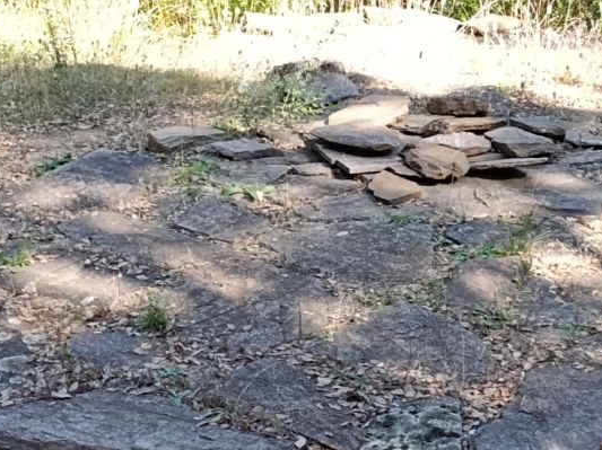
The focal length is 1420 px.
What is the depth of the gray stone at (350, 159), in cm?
463.3
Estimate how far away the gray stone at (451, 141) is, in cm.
481.6
